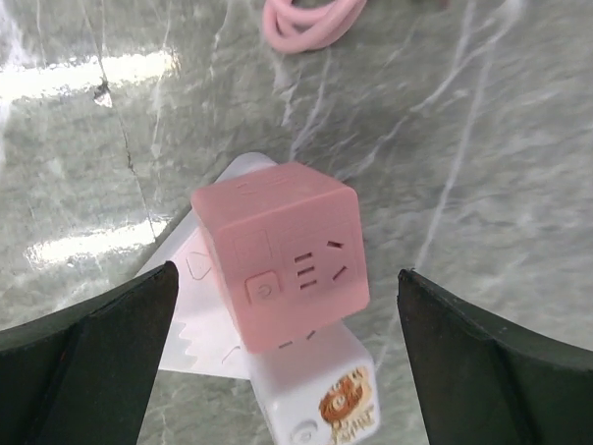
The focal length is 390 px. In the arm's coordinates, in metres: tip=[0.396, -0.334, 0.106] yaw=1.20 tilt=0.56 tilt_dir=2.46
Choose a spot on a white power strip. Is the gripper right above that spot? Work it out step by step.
White power strip: pixel (201, 346)
Where the gripper would land: (286, 275)
Gap right in the picture ≈ -0.040 m
Gap up in the picture ≈ -0.067 m
Picture right, in the arm's axes = (cos(yaw), sin(yaw)) = (cos(1.20), sin(1.20)) = (0.362, 0.932)
Picture up, in the arm's axes = (-sin(yaw), cos(yaw)) = (-0.932, 0.362)
Move = gap right × picture right + gap up × picture up = -0.040 × (0.362, 0.932) + (-0.067) × (-0.932, 0.362) = (0.048, -0.062) m
Target = tip + move = (0.396, -0.334) + (0.048, -0.062) = (0.444, -0.396) m
Distance to move = √(0.048² + (-0.062)²) = 0.078 m
Lined up (within 0.02 m)? 0.078 ≥ 0.02, so no
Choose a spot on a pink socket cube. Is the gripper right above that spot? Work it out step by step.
Pink socket cube: pixel (282, 230)
Where the gripper would land: (286, 275)
Gap right in the picture ≈ -0.001 m
Gap up in the picture ≈ 0.019 m
Picture right, in the arm's axes = (cos(yaw), sin(yaw)) = (cos(1.20), sin(1.20)) = (0.362, 0.932)
Picture up, in the arm's axes = (-sin(yaw), cos(yaw)) = (-0.932, 0.362)
Move = gap right × picture right + gap up × picture up = -0.001 × (0.362, 0.932) + 0.019 × (-0.932, 0.362) = (-0.018, 0.006) m
Target = tip + move = (0.396, -0.334) + (-0.018, 0.006) = (0.378, -0.328) m
Distance to move = √((-0.018)² + 0.006²) = 0.019 m
Lined up (within 0.02 m)? 0.019 < 0.02, so yes
